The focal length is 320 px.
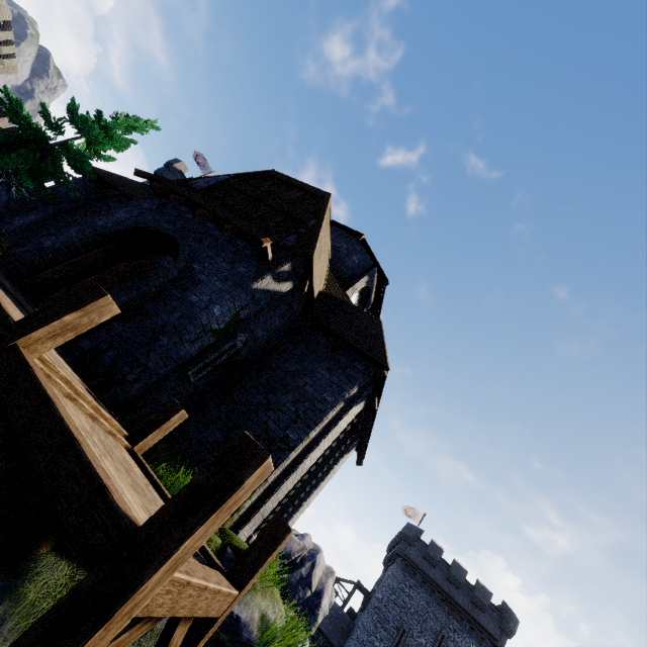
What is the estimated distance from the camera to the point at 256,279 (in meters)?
8.29

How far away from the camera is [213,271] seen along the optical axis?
8.57 metres

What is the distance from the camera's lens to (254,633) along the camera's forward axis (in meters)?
5.59

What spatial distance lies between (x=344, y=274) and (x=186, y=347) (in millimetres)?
8755

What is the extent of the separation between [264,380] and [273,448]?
2110 millimetres

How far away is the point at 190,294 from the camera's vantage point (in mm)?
7895

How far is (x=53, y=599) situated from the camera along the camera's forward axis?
12.8 ft

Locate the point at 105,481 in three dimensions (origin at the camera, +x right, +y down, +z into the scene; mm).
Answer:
(-1782, 1294, 2646)

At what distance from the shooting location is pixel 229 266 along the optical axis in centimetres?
873

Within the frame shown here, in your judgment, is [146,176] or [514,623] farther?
[514,623]

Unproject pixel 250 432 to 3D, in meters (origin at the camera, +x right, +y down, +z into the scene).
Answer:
(-1.98, 2.93, 8.73)

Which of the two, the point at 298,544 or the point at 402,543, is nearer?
the point at 298,544

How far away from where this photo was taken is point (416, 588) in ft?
104

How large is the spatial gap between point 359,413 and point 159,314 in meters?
7.33

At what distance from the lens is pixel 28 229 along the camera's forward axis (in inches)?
602

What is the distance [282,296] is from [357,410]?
4.42 metres

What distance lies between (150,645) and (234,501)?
12.5 ft

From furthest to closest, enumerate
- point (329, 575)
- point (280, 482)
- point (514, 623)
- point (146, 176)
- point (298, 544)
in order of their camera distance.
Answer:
1. point (514, 623)
2. point (329, 575)
3. point (298, 544)
4. point (146, 176)
5. point (280, 482)

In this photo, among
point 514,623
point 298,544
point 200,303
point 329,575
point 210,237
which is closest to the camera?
point 200,303

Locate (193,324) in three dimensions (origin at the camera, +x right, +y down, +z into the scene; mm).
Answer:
(-2944, 11, 7332)

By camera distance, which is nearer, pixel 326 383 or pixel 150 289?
pixel 150 289

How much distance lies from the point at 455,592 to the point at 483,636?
11.5 feet

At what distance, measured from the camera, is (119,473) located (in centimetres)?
384
